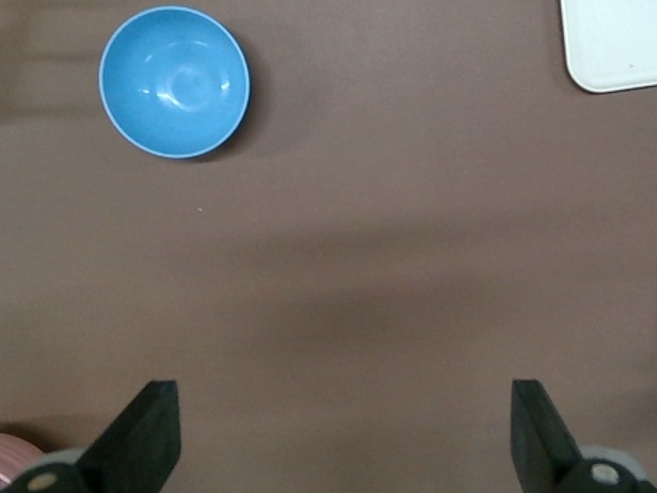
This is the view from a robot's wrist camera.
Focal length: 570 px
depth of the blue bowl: 546 millimetres.
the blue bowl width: 136 millimetres.
